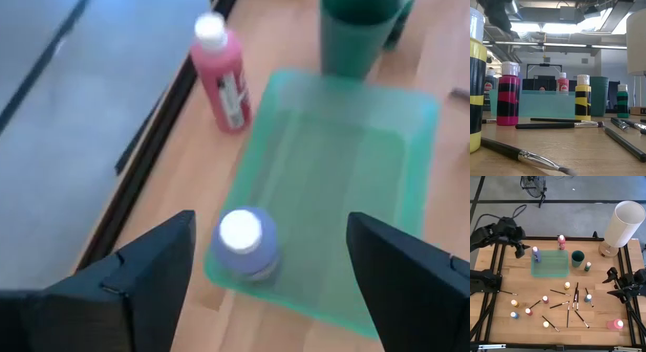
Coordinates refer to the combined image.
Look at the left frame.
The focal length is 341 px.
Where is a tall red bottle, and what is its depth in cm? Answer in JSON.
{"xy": [224, 71], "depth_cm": 33.6}
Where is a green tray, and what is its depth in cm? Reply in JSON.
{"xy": [351, 174], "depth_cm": 40.8}
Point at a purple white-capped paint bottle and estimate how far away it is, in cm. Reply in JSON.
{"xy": [245, 243], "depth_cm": 22.7}
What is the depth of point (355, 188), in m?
0.401
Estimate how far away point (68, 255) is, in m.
1.272
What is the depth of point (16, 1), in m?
1.946
